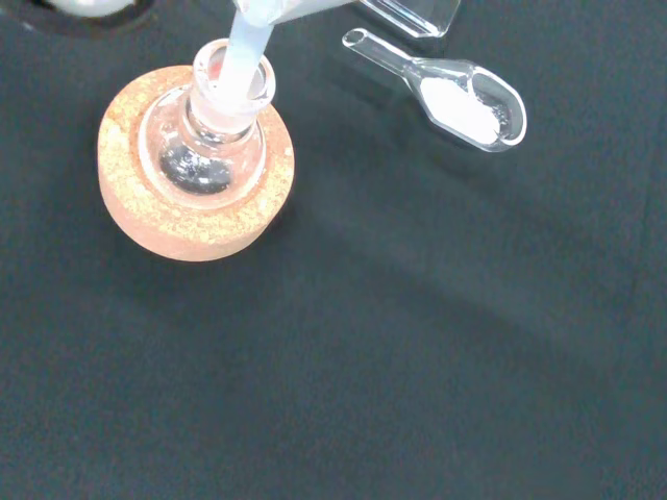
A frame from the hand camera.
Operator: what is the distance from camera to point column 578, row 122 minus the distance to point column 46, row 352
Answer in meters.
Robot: 0.127
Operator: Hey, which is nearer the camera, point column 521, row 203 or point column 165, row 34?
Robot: point column 165, row 34
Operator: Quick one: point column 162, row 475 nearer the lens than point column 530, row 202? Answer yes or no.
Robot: Yes
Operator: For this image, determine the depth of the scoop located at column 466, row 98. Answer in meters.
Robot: 0.337
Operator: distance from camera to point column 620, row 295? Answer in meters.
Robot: 0.353
